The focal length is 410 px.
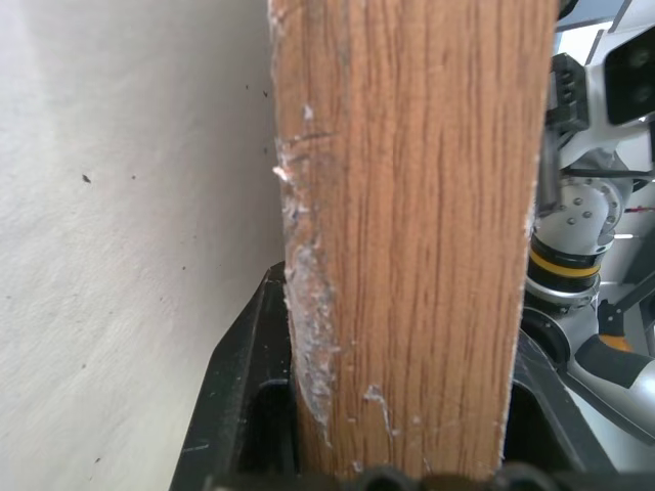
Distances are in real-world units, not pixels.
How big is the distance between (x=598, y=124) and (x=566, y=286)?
13.9 cm

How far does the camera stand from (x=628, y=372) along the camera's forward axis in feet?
0.989

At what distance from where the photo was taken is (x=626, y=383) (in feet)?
0.982

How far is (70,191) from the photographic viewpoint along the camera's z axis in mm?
87

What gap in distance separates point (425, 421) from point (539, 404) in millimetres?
20

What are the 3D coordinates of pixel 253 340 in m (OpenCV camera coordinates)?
(-0.012, 0.015, 0.067)

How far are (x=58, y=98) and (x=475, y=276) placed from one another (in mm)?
85

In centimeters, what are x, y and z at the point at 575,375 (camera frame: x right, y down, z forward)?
(20.3, 10.5, 32.6)

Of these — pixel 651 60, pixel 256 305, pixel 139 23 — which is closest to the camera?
pixel 256 305

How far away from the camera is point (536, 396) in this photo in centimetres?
6.2

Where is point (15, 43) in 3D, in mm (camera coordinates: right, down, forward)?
(-56, -37, 72)

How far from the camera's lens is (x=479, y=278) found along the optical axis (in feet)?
0.173

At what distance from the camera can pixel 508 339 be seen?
54 mm

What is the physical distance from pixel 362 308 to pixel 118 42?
0.085m

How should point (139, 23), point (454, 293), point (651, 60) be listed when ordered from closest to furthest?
point (454, 293) < point (139, 23) < point (651, 60)

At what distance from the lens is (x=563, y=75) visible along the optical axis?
0.197m

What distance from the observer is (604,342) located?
0.335 m

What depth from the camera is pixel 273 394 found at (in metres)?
0.061

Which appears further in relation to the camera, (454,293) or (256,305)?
(256,305)

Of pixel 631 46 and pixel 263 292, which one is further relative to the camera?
pixel 631 46

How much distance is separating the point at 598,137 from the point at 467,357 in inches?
8.46

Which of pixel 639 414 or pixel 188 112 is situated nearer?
pixel 188 112

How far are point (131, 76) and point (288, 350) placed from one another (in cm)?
7.7
